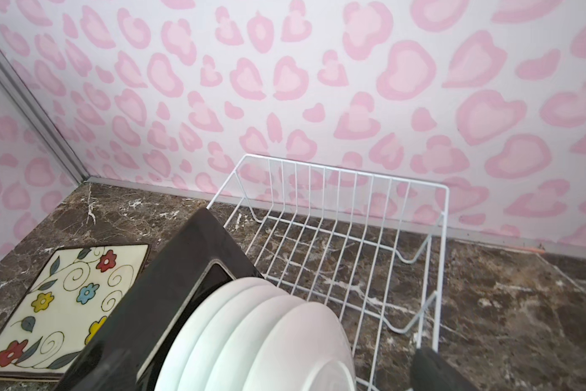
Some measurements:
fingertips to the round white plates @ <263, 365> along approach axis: 0.08 m
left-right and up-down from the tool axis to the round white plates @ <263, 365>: left: 0.01 m, down: 0.12 m
